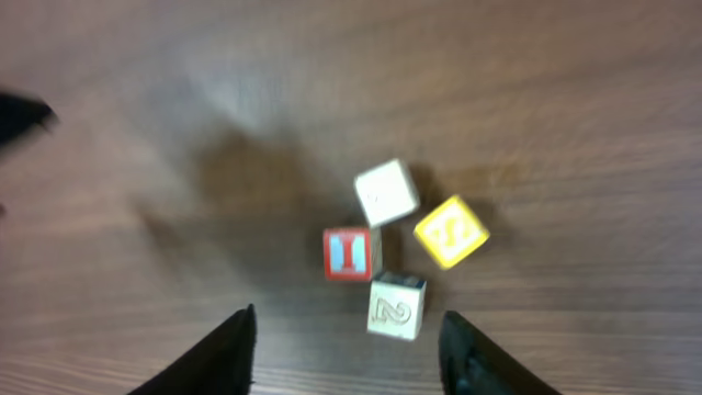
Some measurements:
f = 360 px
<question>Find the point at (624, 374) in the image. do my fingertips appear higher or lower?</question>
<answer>higher</answer>
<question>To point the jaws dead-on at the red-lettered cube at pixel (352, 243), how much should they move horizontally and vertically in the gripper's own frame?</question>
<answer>0.2 cm to the right, then 4.4 cm down</answer>
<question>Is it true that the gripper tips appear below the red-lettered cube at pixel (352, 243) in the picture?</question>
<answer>yes</answer>
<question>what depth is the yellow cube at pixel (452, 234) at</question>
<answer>19.6 cm</answer>
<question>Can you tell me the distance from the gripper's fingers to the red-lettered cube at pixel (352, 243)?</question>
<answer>12.1 cm</answer>
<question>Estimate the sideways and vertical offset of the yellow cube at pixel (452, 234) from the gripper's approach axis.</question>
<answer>5.7 cm to the right, then 2.9 cm down</answer>
